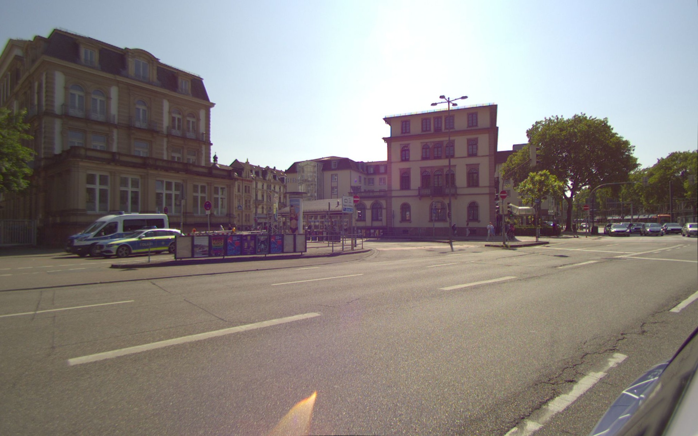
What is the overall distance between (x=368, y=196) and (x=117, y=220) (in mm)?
34422

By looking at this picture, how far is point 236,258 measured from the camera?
51.5ft

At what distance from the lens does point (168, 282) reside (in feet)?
31.2

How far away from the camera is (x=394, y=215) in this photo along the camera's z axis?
49173 millimetres

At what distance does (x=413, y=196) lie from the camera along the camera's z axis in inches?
1903

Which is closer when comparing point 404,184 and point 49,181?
point 49,181

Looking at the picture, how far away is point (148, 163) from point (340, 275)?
86.8 feet

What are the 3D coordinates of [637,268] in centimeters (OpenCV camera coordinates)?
(890, 159, 1094)

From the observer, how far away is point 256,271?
40.5 feet

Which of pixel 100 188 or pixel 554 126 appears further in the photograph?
pixel 554 126

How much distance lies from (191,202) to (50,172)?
431 inches

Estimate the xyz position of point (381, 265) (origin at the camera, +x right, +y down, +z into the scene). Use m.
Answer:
(1.37, 1.84, 13.41)

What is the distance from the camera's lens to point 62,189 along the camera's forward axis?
27.6m

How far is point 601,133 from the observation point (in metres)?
56.9

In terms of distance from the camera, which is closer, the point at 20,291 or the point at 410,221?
the point at 20,291

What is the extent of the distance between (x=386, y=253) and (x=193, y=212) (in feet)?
72.3

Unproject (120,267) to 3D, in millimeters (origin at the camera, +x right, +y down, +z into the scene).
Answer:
(-8142, 1888, 13098)

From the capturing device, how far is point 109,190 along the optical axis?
2828 cm

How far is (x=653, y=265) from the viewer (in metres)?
11.8

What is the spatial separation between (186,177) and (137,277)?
2498 cm

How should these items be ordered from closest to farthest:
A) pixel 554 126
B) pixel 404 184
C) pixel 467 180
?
pixel 467 180 → pixel 404 184 → pixel 554 126

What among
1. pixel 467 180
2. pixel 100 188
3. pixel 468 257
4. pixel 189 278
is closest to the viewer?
pixel 189 278

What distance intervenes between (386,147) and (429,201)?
9.21 metres
